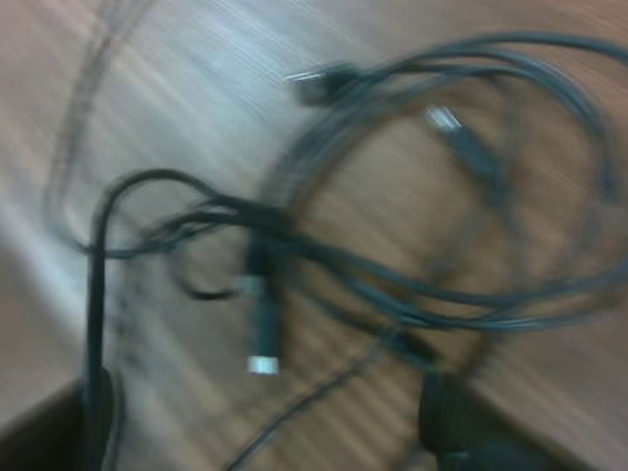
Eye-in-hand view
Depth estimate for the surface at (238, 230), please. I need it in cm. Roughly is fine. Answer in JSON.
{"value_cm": 19}
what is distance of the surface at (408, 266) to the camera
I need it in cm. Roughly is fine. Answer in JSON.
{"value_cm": 18}
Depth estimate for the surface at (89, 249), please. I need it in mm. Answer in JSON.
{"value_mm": 201}
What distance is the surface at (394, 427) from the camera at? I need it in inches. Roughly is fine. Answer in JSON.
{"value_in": 7}
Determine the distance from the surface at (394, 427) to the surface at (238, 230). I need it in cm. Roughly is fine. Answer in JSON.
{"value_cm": 10}
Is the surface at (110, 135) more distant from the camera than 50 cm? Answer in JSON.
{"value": false}
